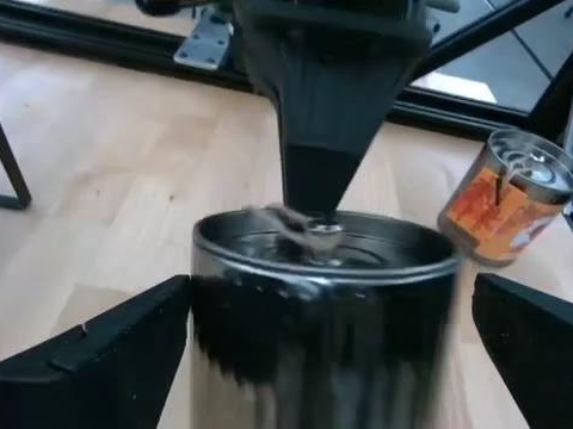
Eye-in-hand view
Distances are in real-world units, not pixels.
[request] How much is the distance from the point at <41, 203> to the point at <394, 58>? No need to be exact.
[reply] About 278mm.
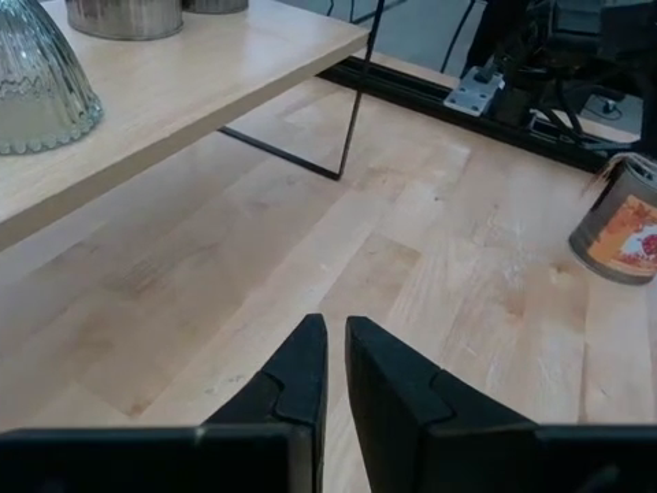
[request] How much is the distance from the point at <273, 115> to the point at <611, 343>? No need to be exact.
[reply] About 415mm.
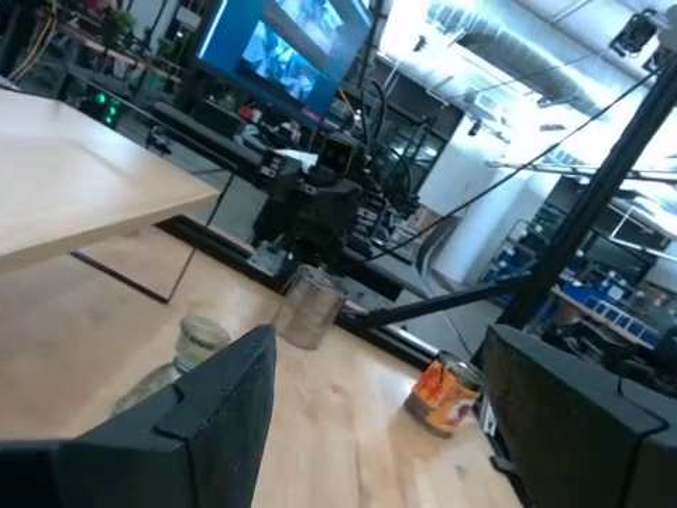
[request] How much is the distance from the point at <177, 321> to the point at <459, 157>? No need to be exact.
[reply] About 4759mm.
